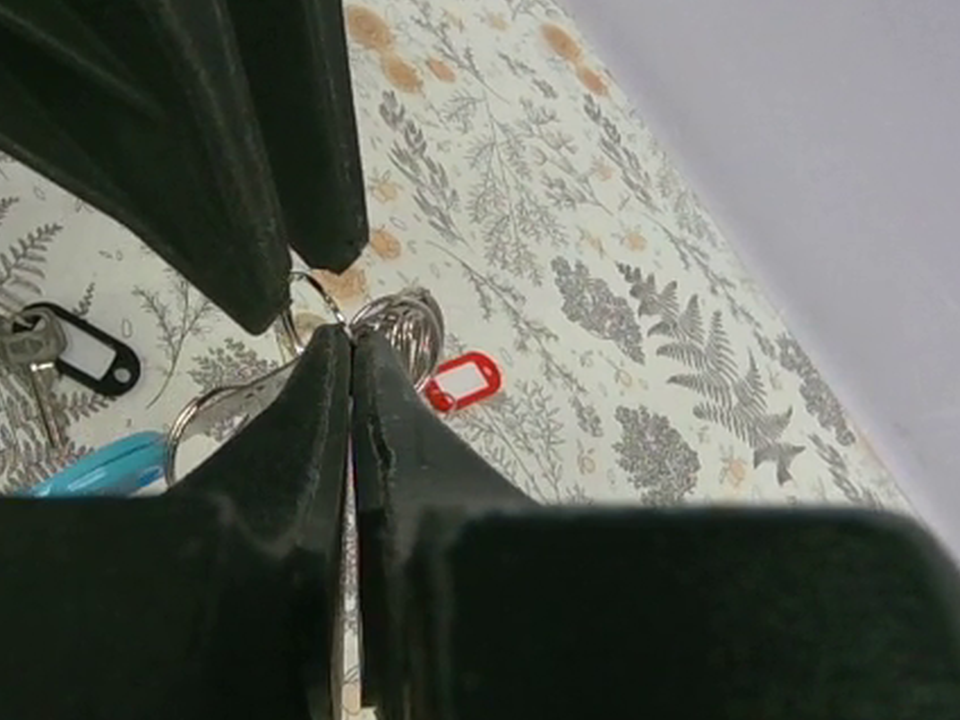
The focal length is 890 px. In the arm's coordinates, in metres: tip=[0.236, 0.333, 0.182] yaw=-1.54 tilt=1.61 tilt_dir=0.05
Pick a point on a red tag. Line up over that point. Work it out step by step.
Red tag: pixel (463, 381)
Spot straight below the gripper: (71, 653)
Gap right in the picture: about 0.149 m
Gap up in the picture: about 0.142 m
Picture right, in the arm's axes = (cos(yaw), sin(yaw)) = (cos(-1.54), sin(-1.54)) = (0.031, -1.000)
Picture up, in the arm's axes = (-sin(yaw), cos(yaw)) = (1.000, 0.031)
Move = gap right * picture right + gap up * picture up = 0.149 * (0.031, -1.000) + 0.142 * (1.000, 0.031) = (0.147, -0.145) m
Goal = tip + move = (0.236, 0.333) + (0.147, -0.145) = (0.383, 0.188) m
Length of the move = sqrt(0.147^2 + (-0.145)^2) = 0.206 m
Lined up before moving (within 0.02 m)? 0.206 >= 0.02, so no
